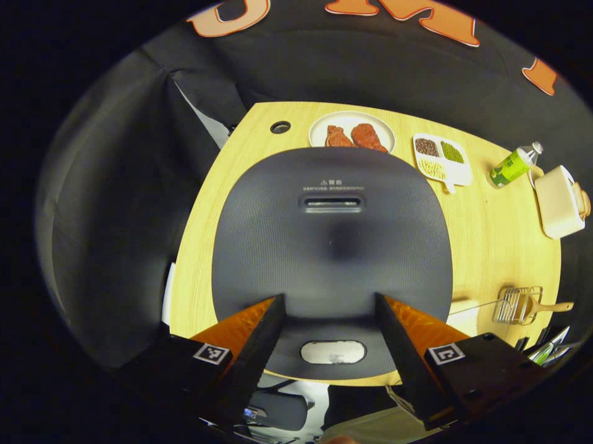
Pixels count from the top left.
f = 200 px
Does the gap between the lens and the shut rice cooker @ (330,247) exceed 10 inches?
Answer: No
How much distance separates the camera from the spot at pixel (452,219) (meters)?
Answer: The camera is 0.313 meters from the spot at pixel (452,219).
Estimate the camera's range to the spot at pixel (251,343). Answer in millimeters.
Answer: Its depth is about 83 millimeters.
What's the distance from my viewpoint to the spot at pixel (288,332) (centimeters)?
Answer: I'd say 13.1 centimeters.
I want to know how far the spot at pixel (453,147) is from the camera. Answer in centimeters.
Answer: Roughly 35.8 centimeters from the viewpoint.
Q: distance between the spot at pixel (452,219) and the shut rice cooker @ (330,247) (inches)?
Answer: ~13.3 inches
